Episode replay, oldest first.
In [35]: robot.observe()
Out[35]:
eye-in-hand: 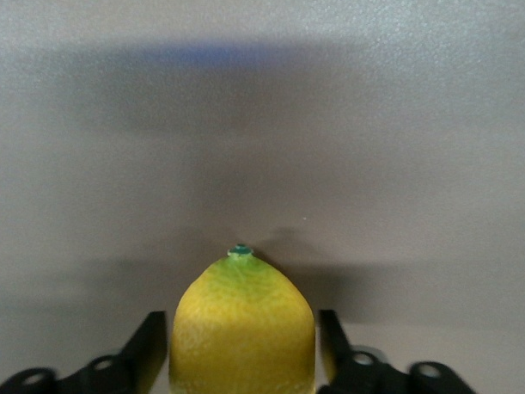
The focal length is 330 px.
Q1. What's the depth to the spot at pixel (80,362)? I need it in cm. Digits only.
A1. 19.2

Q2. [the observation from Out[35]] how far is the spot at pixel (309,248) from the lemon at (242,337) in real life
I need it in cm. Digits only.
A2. 5.1

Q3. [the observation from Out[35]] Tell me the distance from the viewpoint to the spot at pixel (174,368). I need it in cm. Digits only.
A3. 12.3

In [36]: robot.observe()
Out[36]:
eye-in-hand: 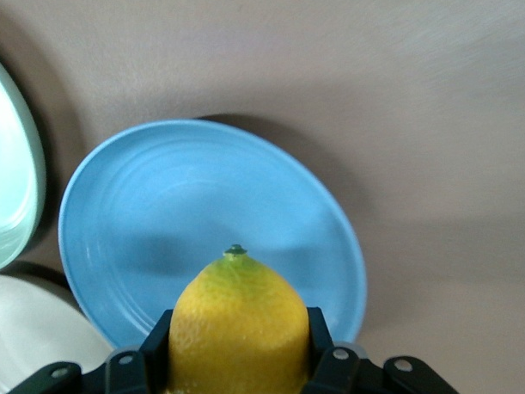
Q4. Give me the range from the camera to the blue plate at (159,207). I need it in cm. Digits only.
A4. 21.9

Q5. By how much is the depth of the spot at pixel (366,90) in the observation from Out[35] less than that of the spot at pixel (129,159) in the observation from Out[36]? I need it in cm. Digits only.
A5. 8.3

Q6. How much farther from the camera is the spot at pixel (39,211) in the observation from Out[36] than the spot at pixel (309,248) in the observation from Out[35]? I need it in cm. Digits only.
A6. 9.1

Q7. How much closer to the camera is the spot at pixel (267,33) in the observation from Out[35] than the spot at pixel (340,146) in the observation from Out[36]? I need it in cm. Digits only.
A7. 7.1

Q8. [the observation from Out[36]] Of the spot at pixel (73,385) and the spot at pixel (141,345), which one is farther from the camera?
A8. spot at pixel (141,345)

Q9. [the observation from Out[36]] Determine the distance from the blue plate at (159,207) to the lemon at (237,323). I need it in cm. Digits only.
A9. 11.7

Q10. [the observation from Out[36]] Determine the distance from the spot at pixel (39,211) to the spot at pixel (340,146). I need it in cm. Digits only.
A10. 21.5

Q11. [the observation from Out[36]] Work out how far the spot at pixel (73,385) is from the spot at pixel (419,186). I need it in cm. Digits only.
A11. 18.0

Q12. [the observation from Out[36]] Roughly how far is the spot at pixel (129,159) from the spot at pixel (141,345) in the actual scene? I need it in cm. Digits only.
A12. 11.8

